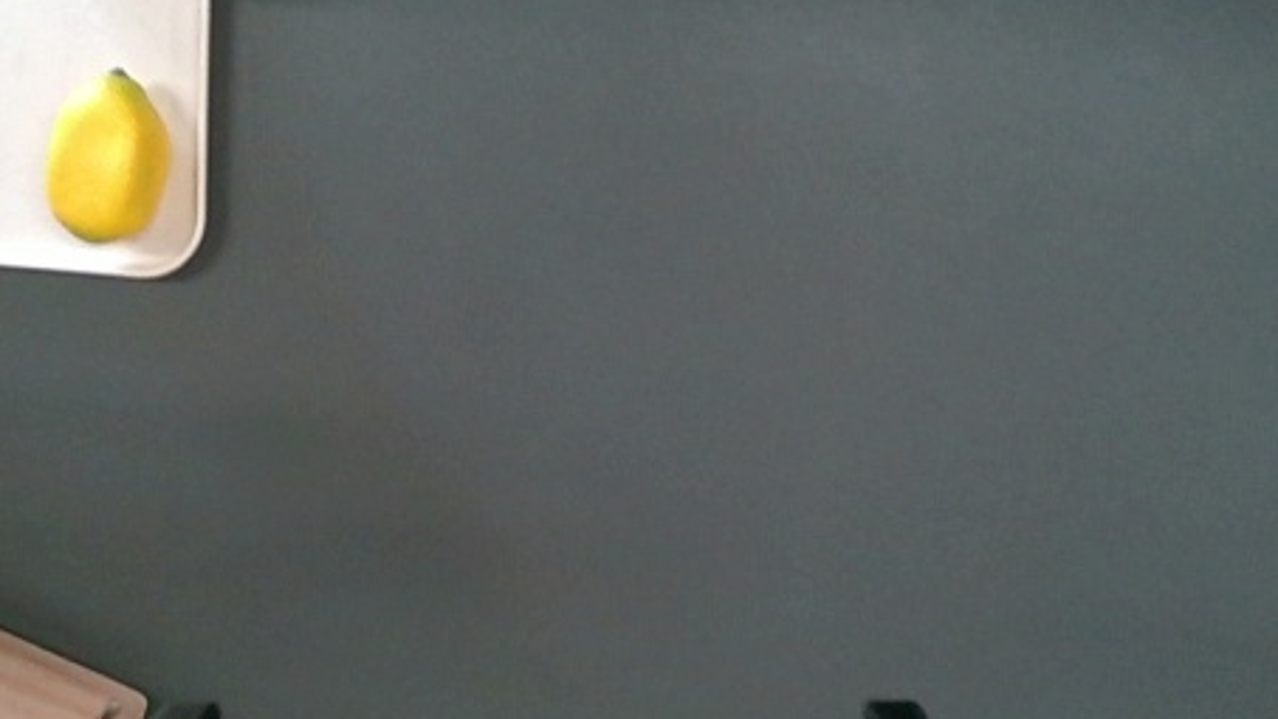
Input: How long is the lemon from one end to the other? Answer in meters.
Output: 0.085
